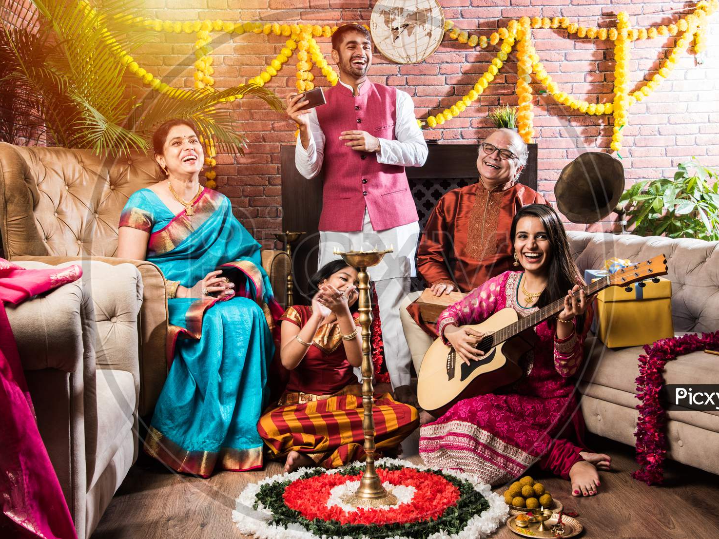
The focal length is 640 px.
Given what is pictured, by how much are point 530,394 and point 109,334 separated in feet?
4.98

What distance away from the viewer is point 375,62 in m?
4.56

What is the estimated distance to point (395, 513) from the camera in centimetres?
183

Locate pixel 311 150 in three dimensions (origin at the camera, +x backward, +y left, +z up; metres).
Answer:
(-3.19, 0.24, 0.60)

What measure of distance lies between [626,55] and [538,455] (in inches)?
140

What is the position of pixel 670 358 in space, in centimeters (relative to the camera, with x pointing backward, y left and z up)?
(-219, -106, -30)

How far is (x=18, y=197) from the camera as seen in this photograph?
8.97 feet

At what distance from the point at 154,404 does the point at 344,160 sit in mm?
1527

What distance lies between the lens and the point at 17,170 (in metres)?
2.75

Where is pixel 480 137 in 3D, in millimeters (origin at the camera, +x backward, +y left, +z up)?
(-4676, -885, 970)

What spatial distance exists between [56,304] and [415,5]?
381 centimetres

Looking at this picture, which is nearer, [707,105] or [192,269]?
[192,269]

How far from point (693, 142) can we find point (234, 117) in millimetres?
3449

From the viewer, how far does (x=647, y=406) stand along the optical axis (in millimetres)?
2160

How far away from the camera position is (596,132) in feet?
15.7

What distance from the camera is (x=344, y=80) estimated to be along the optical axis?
325 centimetres

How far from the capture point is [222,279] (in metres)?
2.67

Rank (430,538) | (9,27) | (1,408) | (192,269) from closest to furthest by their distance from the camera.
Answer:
1. (1,408)
2. (430,538)
3. (192,269)
4. (9,27)

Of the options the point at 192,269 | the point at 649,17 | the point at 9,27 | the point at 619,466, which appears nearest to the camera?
the point at 619,466

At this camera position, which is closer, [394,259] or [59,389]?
[59,389]

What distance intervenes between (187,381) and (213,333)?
0.21 metres

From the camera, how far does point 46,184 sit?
9.57 ft

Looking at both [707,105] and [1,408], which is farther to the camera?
[707,105]
